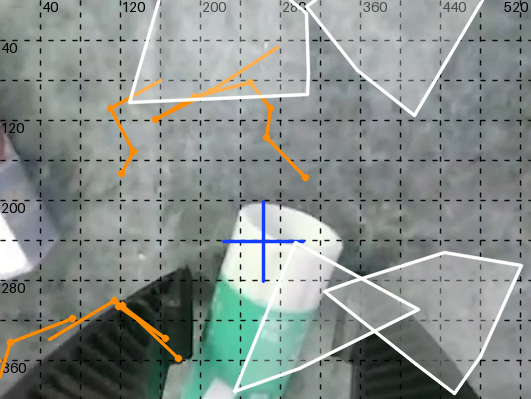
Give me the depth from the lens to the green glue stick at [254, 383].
4.6 inches
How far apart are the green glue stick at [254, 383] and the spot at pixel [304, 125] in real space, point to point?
2.1 inches
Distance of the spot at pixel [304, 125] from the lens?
4.6 inches
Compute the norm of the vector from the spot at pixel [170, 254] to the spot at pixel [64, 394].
1.5 inches
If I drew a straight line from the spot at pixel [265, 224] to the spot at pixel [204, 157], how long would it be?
0.8 inches
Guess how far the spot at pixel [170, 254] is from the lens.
4.8 inches
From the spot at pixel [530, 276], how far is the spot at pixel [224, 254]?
2.6 inches
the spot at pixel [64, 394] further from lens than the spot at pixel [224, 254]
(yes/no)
no
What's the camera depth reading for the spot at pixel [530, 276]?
5.0 inches
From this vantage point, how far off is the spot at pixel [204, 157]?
4.6 inches
